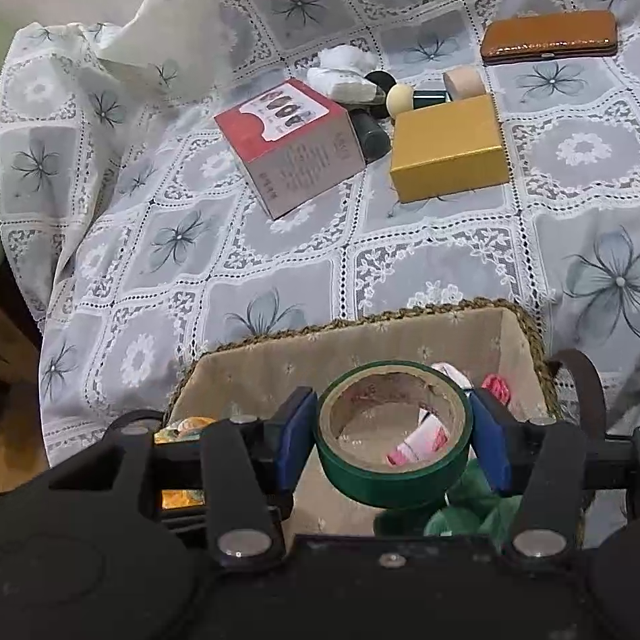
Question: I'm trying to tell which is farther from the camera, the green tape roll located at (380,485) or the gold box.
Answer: the gold box

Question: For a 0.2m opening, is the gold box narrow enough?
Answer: yep

